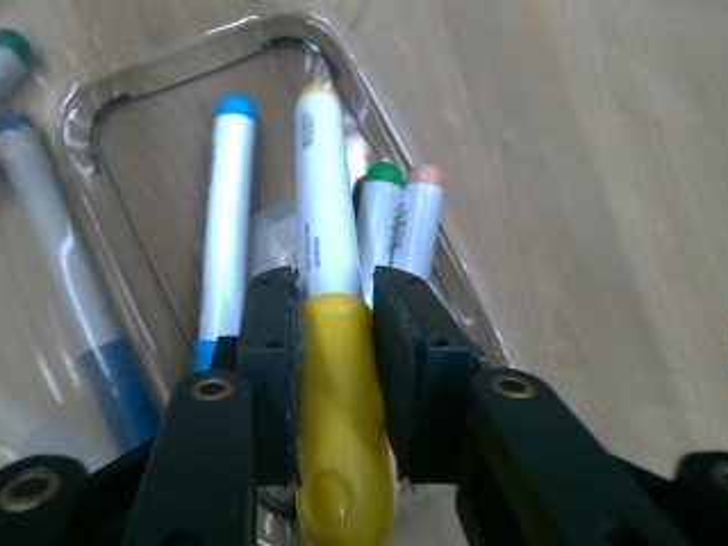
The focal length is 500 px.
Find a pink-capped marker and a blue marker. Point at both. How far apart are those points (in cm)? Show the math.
Pink-capped marker: at (422, 205), depth ≈ 18.1 cm
Blue marker: at (235, 123), depth ≈ 17.9 cm
Offset across the image ≈ 7.4 cm
Depth offset = 18.1 - 17.9 = 0.2 cm
Total distance = √(offset across the image² + depth offset²) = √(7.4² + 0.2²) = 7.4 cm
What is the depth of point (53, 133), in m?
0.185
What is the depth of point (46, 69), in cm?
18.8
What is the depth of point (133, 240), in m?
0.182
